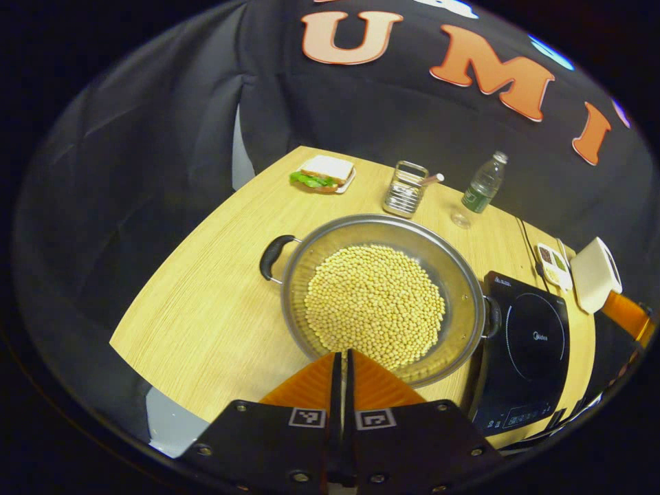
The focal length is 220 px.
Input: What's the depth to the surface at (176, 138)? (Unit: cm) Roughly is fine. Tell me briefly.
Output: Roughly 49 cm.
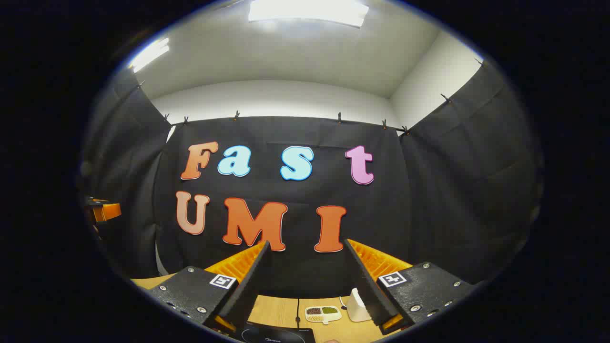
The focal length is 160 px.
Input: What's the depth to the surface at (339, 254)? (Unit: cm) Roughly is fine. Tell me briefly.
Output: Roughly 71 cm.
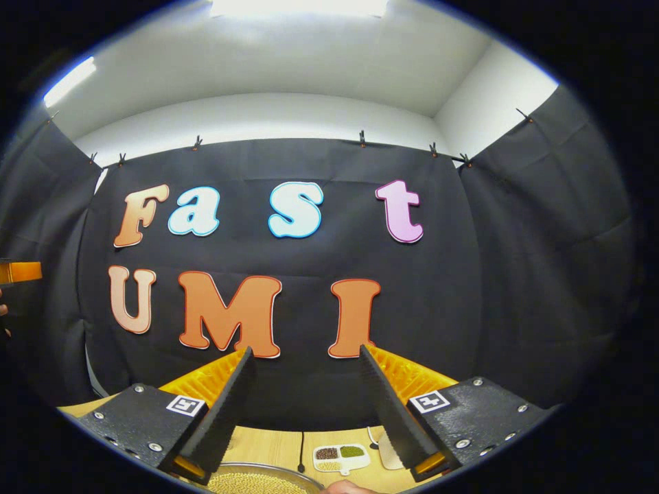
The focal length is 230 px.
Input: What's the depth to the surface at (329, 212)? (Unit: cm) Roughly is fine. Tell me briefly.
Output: Roughly 73 cm.
